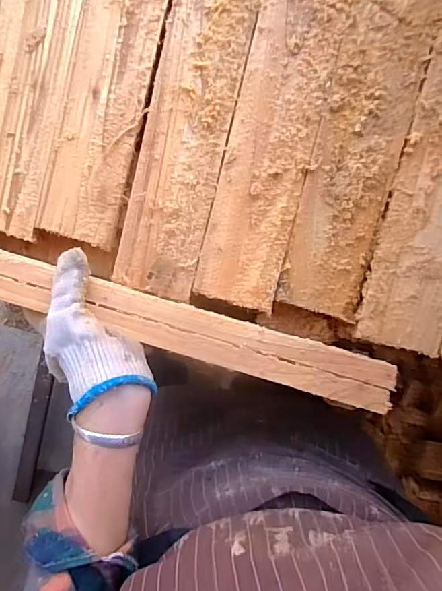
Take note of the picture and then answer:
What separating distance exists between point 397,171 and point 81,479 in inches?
14.16

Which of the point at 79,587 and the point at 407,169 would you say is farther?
the point at 407,169

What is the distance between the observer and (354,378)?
1.282 ft

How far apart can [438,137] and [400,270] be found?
11.4cm

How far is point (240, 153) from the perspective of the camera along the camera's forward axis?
396 mm

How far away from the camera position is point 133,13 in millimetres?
378

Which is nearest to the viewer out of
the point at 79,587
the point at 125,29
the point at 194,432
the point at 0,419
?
the point at 79,587

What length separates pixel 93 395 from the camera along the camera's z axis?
1.057ft

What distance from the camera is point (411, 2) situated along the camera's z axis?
395 millimetres

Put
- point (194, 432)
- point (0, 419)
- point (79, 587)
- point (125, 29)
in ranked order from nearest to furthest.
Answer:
point (79, 587), point (125, 29), point (194, 432), point (0, 419)

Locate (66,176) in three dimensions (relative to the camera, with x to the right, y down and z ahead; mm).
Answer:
(-140, -106, 384)

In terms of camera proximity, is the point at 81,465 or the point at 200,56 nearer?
the point at 81,465

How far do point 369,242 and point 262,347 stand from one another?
13.1 cm

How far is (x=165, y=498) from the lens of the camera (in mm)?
430

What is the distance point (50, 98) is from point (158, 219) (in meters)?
0.144

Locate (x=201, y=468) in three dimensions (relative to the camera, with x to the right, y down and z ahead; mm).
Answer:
(-24, 174, 452)

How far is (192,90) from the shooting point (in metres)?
0.386

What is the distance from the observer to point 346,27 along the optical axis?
391 millimetres

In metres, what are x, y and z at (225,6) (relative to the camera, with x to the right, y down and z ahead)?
(0.000, -0.242, 0.381)

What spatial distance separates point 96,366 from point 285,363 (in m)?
0.157

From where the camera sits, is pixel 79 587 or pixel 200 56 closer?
pixel 79 587

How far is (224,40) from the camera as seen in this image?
384 mm

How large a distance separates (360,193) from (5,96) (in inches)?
12.73
